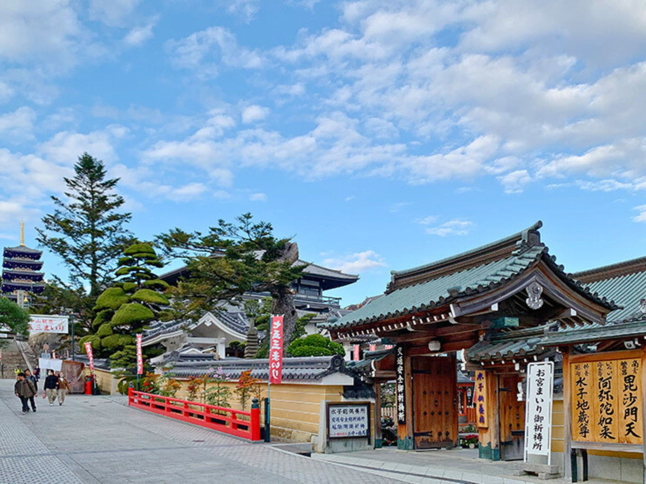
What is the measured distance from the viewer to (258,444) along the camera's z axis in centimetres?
1647

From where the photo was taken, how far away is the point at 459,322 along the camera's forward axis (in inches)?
513

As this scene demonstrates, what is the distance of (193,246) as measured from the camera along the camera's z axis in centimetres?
2859

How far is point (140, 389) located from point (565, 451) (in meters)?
24.3

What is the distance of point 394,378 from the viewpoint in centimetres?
1575

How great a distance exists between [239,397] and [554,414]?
38.0ft

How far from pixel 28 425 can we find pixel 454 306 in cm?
1502

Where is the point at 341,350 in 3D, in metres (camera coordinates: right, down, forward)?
(0.86, 5.18, 29.77)

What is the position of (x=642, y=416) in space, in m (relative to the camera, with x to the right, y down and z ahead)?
(4.61, 2.51, 9.00)

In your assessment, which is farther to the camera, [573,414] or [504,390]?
[504,390]

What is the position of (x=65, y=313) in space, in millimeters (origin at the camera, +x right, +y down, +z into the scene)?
(-19919, 5562, 48049)

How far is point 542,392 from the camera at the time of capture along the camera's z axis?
35.1 feet

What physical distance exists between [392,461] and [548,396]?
4.11m

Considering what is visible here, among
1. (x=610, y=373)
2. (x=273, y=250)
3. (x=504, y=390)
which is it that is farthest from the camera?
(x=273, y=250)

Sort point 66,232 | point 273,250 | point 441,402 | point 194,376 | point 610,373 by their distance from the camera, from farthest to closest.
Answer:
point 66,232 → point 273,250 → point 194,376 → point 441,402 → point 610,373

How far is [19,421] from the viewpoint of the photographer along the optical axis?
20.9 m

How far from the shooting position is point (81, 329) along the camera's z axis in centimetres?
4759

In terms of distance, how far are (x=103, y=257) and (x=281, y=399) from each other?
36464 mm

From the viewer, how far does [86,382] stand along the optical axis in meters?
35.4

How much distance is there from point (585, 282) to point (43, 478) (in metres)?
20.4

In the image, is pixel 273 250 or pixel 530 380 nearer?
pixel 530 380

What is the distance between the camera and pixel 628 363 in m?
9.39

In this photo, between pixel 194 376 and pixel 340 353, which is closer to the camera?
pixel 194 376
